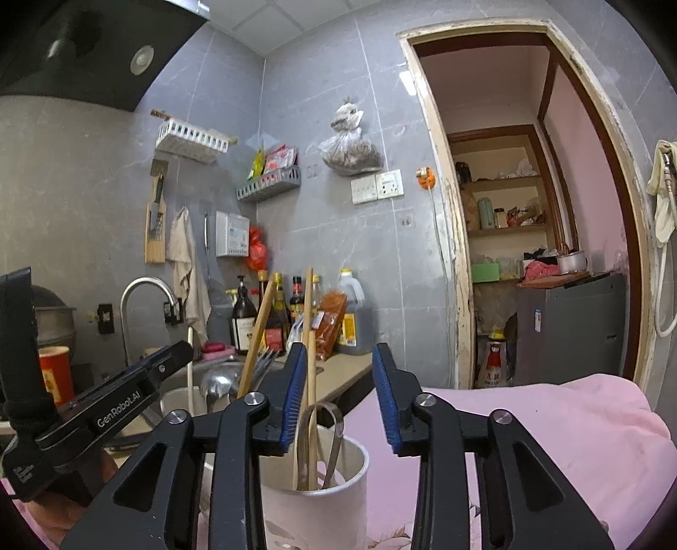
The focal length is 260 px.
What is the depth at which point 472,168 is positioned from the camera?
5.819 ft

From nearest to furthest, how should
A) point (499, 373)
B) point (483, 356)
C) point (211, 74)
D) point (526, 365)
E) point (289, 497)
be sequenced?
1. point (289, 497)
2. point (211, 74)
3. point (526, 365)
4. point (499, 373)
5. point (483, 356)

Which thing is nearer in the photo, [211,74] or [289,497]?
[289,497]

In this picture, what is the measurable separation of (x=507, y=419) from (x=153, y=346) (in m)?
0.839

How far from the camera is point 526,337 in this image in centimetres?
105.2

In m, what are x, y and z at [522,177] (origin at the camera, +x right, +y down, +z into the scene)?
(1.431, -0.803, 1.490)

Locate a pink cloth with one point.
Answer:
[550,444]

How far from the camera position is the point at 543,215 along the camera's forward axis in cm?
147.1

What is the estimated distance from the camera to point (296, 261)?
0.944 meters

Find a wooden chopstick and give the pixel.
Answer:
(312, 381)

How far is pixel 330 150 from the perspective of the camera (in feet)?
2.467

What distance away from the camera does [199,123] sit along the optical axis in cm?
77.4

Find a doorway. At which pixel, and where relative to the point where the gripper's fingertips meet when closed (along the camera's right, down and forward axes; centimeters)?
[528, 212], offset (147.7, -57.4, 140.8)

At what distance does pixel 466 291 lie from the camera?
26.32 inches

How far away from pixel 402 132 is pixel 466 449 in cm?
88.1

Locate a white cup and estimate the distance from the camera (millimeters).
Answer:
(334, 503), 80 millimeters

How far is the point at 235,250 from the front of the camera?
0.866 m

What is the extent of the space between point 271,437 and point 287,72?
1452 mm

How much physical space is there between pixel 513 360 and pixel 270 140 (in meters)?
1.832

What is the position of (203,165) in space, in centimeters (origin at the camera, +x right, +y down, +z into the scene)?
(-49.2, -43.7, 80.9)
